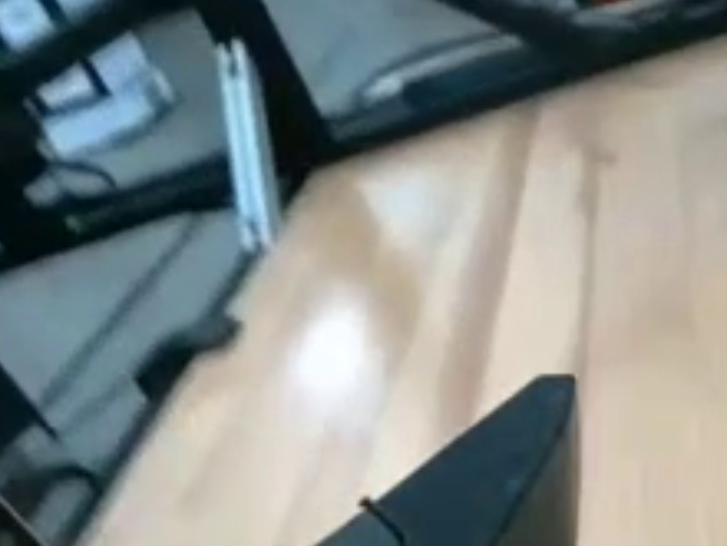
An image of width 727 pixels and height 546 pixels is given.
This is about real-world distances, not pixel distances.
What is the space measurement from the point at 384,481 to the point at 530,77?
1.212 feet

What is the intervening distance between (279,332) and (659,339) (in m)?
0.218

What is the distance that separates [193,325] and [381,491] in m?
0.235

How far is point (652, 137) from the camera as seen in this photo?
0.561 metres

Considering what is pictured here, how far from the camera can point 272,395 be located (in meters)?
0.509

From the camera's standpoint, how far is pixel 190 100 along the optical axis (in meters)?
0.849

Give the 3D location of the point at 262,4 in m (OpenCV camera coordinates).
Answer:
(-0.067, -0.190, 0.789)

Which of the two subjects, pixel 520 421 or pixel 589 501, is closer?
pixel 520 421

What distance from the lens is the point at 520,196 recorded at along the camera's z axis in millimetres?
571

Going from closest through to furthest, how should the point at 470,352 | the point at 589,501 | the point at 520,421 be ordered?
the point at 520,421 < the point at 589,501 < the point at 470,352

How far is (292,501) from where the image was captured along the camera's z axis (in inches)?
16.87

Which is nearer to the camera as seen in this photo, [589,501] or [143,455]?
[589,501]

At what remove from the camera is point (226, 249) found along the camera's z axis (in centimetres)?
69.9

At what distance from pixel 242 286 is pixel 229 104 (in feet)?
0.623

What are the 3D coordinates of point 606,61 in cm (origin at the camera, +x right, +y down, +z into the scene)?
(15.5, -13.7, 67.1)

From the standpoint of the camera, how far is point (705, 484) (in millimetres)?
329

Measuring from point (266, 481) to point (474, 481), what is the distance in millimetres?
377

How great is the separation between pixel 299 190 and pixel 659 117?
0.875ft

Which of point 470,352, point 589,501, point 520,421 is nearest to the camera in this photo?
point 520,421

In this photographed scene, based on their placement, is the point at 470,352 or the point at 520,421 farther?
the point at 470,352

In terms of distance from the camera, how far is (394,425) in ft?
1.441

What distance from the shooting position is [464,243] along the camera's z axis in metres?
0.554

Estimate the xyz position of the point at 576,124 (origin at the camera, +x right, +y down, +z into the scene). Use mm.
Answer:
(126, -88, 622)
